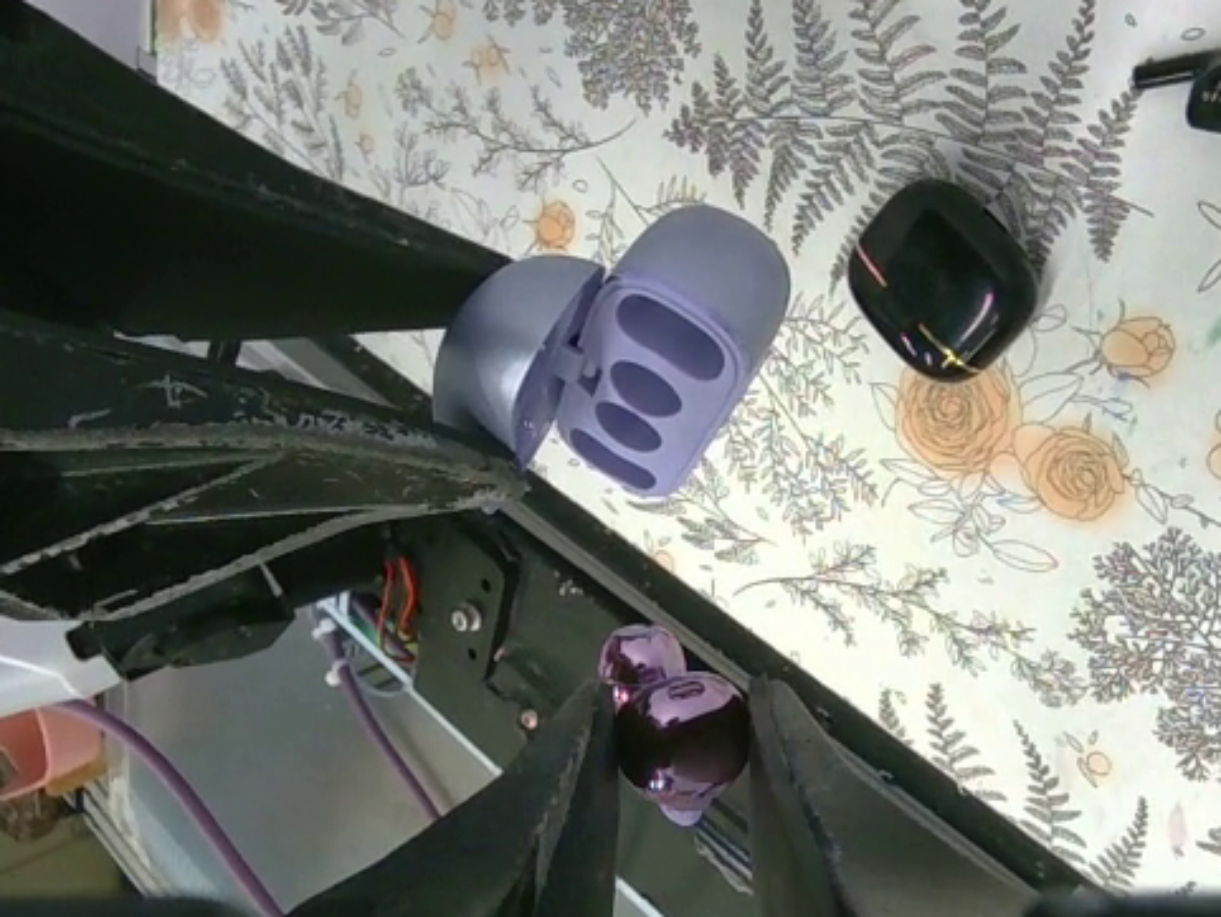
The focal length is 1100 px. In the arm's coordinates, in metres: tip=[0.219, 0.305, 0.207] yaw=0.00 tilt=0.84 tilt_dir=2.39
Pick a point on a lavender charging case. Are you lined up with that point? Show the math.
Lavender charging case: pixel (609, 358)
Where the gripper would land if lowered straight down: (1165, 433)
Offset right in the picture ≈ -0.035 m
Offset up in the picture ≈ 0.039 m
Picture right, in the arm's axes = (cos(yaw), sin(yaw)) = (cos(0.00), sin(0.00)) = (1.000, 0.000)
Picture up, in the arm's axes = (-sin(yaw), cos(yaw)) = (0.000, 1.000)
Move = offset right * picture right + offset up * picture up = -0.035 * (1.000, 0.000) + 0.039 * (0.000, 1.000) = (-0.035, 0.039) m
Goal = tip + move = (0.219, 0.305) + (-0.035, 0.039) = (0.184, 0.344) m
Distance to move = sqrt((-0.035)^2 + 0.039^2) = 0.052 m
Lined up (within 0.02 m)? 0.052 >= 0.02, so no
